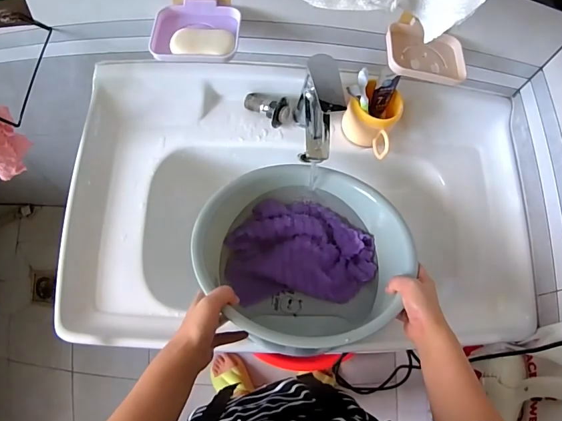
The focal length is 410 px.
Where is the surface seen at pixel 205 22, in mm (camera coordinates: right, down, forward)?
(-112, -267, 536)

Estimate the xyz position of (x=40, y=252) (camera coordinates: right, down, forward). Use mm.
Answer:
(-934, 159, 1381)

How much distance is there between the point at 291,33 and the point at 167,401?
0.54 m

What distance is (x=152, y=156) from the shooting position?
676 millimetres

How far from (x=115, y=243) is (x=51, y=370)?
0.92 m

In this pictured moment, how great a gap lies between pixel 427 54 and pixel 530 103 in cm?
26.1

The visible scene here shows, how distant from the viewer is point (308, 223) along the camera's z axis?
2.160ft

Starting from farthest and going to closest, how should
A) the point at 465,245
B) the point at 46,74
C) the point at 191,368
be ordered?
the point at 46,74
the point at 465,245
the point at 191,368

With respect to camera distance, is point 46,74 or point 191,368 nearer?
point 191,368

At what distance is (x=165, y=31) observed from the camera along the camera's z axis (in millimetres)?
538

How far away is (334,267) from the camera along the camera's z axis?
0.64 metres

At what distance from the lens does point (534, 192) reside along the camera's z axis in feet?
2.10

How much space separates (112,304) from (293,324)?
0.29 m

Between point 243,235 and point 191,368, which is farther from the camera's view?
point 243,235

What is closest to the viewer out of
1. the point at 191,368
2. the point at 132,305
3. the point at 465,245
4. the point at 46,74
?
the point at 191,368

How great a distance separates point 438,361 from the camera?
0.43 m

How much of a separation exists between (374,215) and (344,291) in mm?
130

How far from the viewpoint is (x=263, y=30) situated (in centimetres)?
59.9

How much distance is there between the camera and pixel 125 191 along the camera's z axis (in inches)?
25.96

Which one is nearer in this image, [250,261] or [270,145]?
[250,261]

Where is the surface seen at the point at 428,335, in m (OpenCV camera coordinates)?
(0.173, 0.149, 0.449)

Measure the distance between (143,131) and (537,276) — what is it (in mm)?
745

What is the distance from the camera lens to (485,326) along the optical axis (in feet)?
1.99
